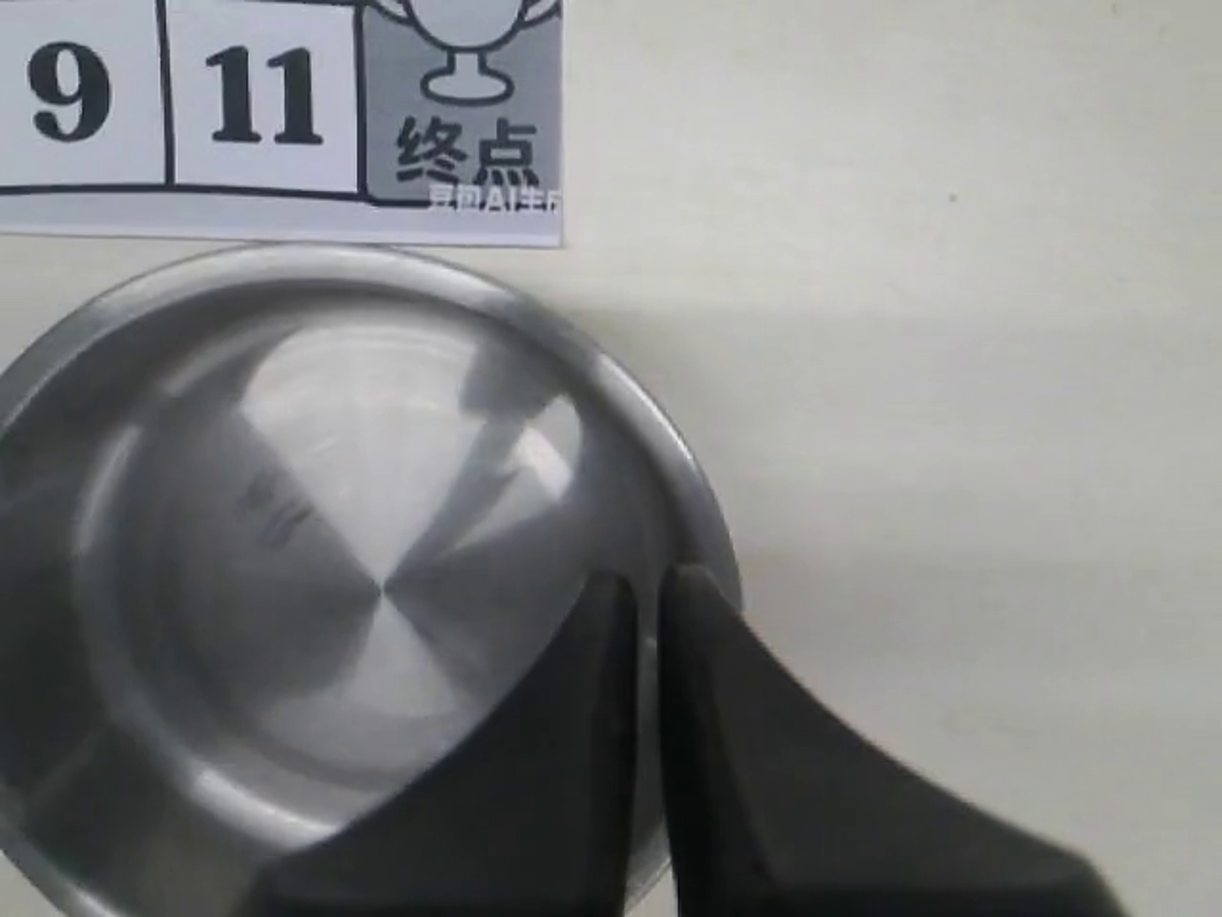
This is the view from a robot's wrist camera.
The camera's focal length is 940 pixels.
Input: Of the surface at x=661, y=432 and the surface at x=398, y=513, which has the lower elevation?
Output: The surface at x=398, y=513
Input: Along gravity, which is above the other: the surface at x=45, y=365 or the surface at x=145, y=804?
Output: The surface at x=45, y=365
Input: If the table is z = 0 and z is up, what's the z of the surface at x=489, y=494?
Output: 0.0 centimetres
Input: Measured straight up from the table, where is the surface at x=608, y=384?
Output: 4.3 centimetres
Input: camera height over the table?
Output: 23.8 centimetres
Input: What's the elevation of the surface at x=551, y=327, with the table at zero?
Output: 4.2 centimetres
